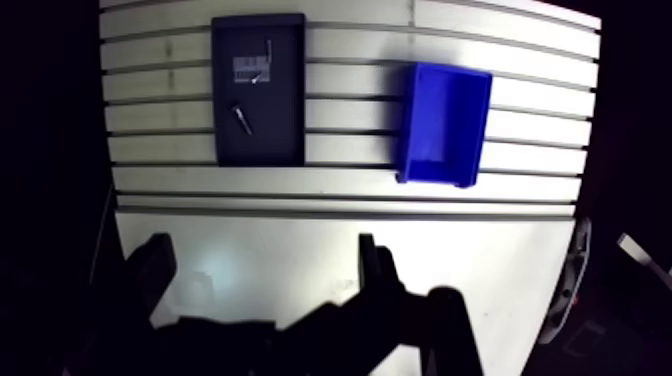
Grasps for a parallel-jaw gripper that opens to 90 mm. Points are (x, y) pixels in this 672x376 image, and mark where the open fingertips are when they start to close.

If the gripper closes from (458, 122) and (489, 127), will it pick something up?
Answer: Yes

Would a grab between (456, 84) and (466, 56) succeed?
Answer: Yes

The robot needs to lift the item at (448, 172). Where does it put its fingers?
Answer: [[393, 110], [423, 112]]

